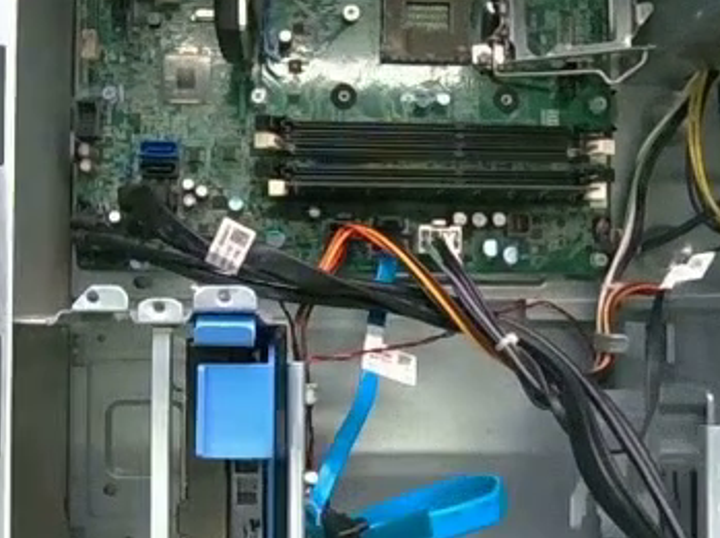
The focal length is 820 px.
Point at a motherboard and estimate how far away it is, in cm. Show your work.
Location: (355, 5)
Opposite edges: (79, 20), (629, 34)
Size in pixels = sqrt((629 - 79)**2 + (34 - 20)**2) = 550 px
True size ~ 24.4 cm
Distance from the camera = focal length * true size / size in pixels = 820 * 24.4 / 550 = 36.4 cm
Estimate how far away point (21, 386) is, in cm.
30.2
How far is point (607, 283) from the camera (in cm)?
36.5
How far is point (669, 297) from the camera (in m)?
0.31
